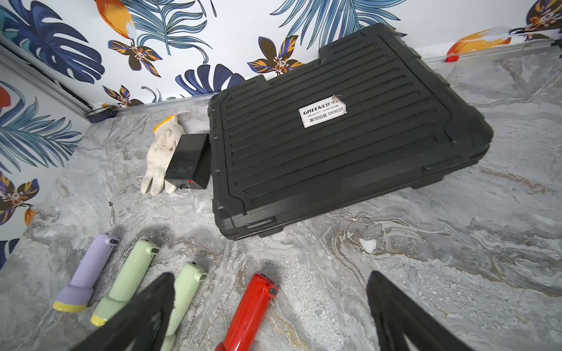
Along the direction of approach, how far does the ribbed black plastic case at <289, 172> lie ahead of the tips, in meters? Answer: I'd say 0.181 meters.
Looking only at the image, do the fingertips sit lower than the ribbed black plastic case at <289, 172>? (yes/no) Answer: Yes.
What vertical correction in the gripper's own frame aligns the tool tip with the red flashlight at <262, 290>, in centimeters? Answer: For the arm to point straight at the red flashlight at <262, 290>, its up/down shift in gripper coordinates is 15.9 centimeters down.
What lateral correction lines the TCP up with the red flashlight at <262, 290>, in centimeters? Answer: My estimate is 1.5 centimeters left.
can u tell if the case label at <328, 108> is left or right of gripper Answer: Should be right.
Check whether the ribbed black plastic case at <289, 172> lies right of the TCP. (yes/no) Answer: Yes.
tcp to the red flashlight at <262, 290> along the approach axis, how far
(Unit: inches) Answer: About 4.1 inches along the axis.
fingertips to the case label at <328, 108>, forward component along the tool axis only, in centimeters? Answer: Close to 24.8 centimeters.
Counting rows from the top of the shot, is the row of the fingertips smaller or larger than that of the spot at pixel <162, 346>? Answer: The row number is smaller for the fingertips.
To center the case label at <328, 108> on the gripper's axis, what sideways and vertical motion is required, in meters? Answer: Aligning the claw with the case label at <328, 108> in the tool frame takes 0.084 meters right and 0.034 meters up.
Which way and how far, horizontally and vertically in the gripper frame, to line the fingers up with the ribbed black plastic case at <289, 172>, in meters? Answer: Move the gripper 0.022 meters right and 0.034 meters down.
